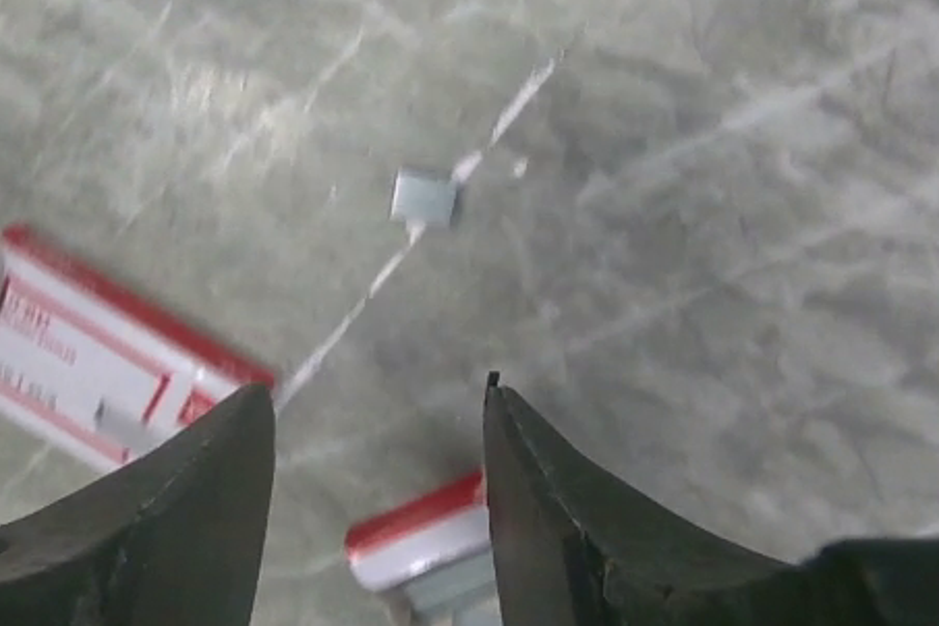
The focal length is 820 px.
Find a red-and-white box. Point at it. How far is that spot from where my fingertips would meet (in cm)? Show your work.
Where the fingertips would meet: pixel (375, 403), depth ≈ 14.9 cm
Red-and-white box: pixel (73, 357), depth ≈ 18.0 cm
Forward = object depth - fingertip depth = 18.0 - 14.9 = 3.1 cm
Right of the fingertips ≈ -6.8 cm
Down from the fingertips ≈ -0.6 cm
Total distance = √(forward² + right² + down²) = √(3.1² + (-6.8)² + (-0.6)²) = 7.5 cm
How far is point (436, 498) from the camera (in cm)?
19.0
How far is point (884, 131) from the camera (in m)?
0.155
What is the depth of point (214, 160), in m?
0.173
